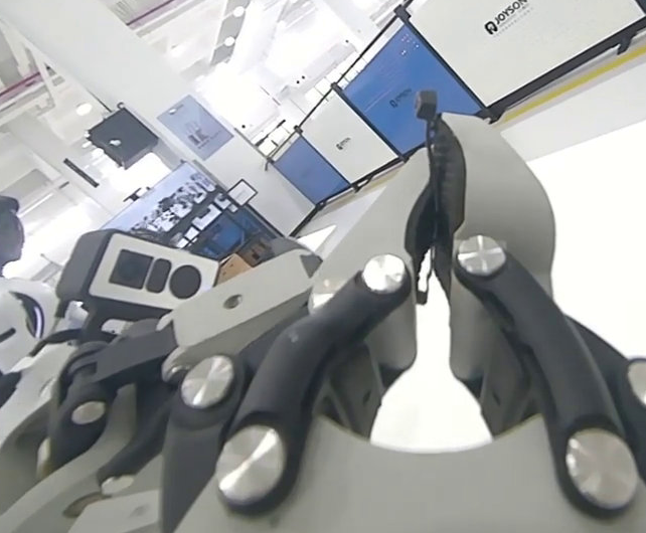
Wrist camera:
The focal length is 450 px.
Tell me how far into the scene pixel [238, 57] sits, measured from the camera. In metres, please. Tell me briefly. The distance from the camera to pixel [238, 57] is 5.602 metres.
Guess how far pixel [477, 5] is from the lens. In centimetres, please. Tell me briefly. The z-distance from the camera to pixel [477, 5] is 221.6 centimetres.
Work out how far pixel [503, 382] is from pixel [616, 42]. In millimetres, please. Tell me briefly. Pixel [503, 382] and pixel [616, 42] are 2533 millimetres apart.
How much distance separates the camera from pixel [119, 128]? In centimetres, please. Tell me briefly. Along the camera's viewing axis, pixel [119, 128] is 365.3 centimetres out.
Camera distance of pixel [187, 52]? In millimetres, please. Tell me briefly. Pixel [187, 52] appears at a camera distance of 5404 millimetres.
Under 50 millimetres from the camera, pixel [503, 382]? No
